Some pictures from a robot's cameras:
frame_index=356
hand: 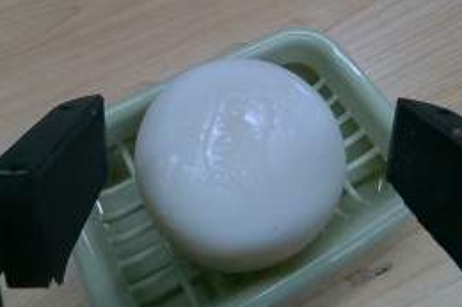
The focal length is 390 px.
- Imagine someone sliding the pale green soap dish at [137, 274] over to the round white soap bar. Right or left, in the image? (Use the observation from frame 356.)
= right
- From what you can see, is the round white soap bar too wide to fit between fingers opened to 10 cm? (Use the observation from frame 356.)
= No
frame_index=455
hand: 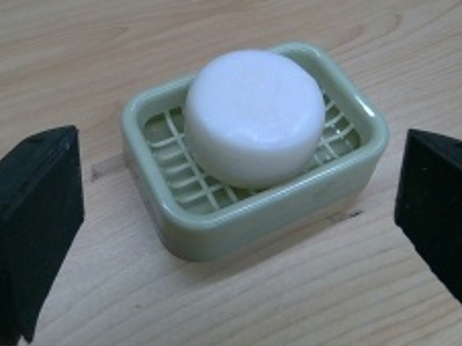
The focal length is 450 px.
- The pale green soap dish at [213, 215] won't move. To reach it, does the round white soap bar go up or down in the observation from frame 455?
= down
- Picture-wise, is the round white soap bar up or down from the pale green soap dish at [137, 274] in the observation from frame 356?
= up
